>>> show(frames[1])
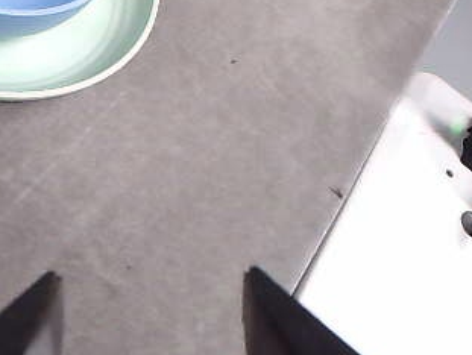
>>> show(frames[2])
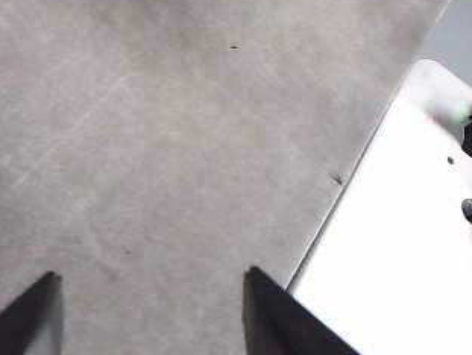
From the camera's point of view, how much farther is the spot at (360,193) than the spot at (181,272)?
8.3 centimeters

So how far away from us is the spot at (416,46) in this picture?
53.5 centimeters

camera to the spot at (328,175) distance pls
43.7 centimeters

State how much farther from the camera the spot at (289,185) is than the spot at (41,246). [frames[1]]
9.3 centimeters

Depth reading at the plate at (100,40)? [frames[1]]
39.6 centimeters

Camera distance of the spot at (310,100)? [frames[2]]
45.6 centimeters

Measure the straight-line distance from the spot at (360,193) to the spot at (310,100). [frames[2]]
6.7 centimeters

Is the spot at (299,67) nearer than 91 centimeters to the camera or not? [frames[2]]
yep

